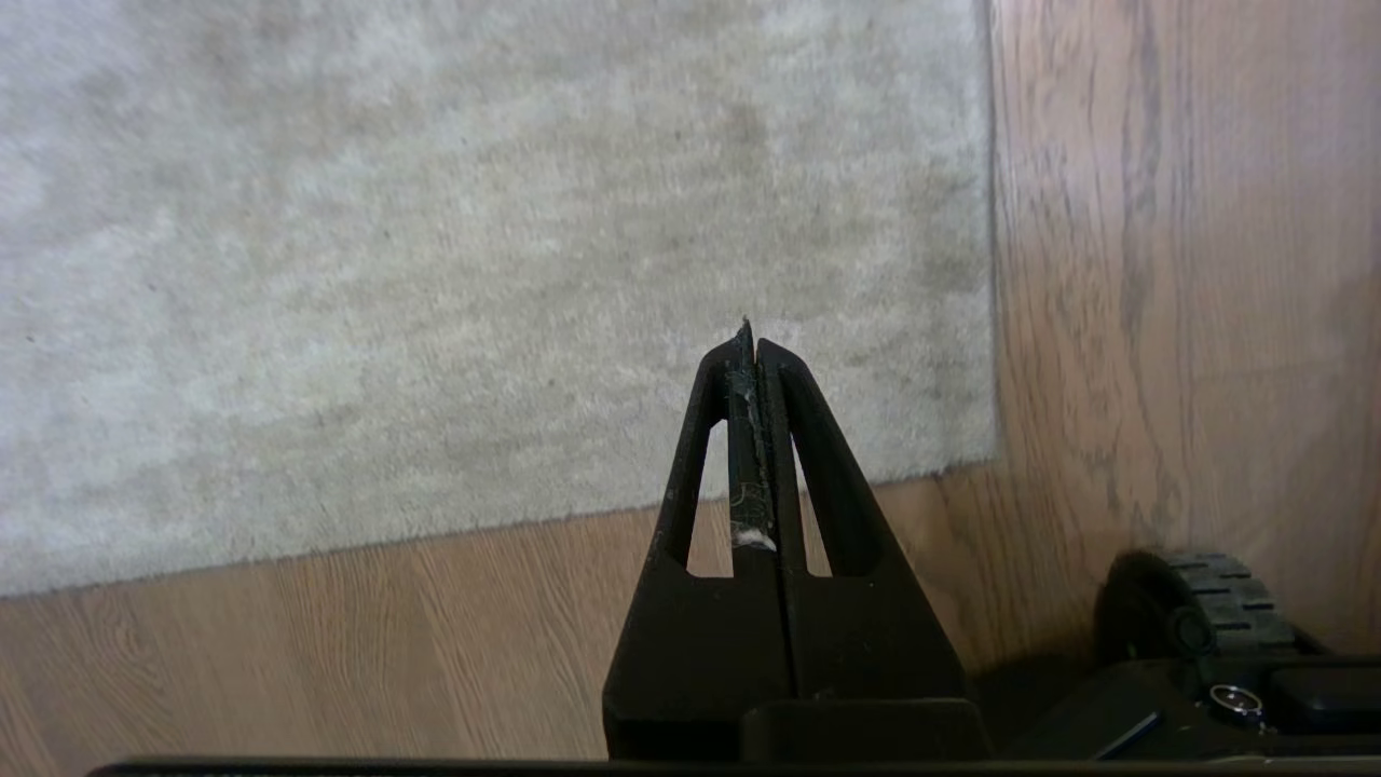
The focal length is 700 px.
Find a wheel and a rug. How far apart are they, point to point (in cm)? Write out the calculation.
Wheel: at (1187, 605), depth ≈ 46.1 cm
Rug: at (400, 228), depth ≈ 50.8 cm
Difference across the image ≈ 60.1 cm
Depth difference = 50.8 - 46.1 = 4.7 cm
Total distance = sqrt(difference across the image^2 + depth difference^2) = sqrt(60.1^2 + 4.7^2) = 60.3 cm
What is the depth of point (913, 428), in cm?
51.5
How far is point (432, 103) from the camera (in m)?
0.49
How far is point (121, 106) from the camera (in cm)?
49.6
